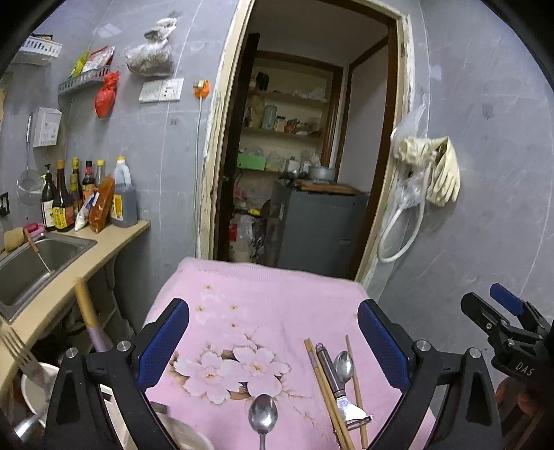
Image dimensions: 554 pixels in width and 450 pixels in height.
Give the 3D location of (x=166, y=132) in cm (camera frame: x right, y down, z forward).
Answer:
(-37.7, -38.4, 60.8)

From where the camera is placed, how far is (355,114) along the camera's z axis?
1398 mm

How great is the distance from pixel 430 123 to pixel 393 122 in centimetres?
17.2

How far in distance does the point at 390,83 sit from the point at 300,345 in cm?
105.7

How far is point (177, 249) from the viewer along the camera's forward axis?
0.78m

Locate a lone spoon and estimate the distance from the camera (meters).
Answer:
(262, 419), 0.193 meters

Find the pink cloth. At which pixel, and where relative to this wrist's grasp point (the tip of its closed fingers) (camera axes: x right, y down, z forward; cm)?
(259, 294), offset (-2.9, 7.9, 31.8)

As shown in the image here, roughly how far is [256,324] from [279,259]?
2.824 feet

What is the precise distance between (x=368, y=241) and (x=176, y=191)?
2.660 feet

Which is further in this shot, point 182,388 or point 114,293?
point 114,293

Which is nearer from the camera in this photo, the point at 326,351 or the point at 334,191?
the point at 326,351

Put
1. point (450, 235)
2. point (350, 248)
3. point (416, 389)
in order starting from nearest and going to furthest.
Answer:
point (416, 389) → point (450, 235) → point (350, 248)

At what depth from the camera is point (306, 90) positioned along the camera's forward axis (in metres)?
1.68

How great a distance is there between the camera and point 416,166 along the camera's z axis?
602 mm

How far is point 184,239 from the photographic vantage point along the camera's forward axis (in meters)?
0.77

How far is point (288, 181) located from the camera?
4.693 feet

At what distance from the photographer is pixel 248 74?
1.25 meters

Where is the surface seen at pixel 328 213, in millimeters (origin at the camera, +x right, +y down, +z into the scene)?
(305, -158, 1157)

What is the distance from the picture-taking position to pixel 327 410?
0.729 feet
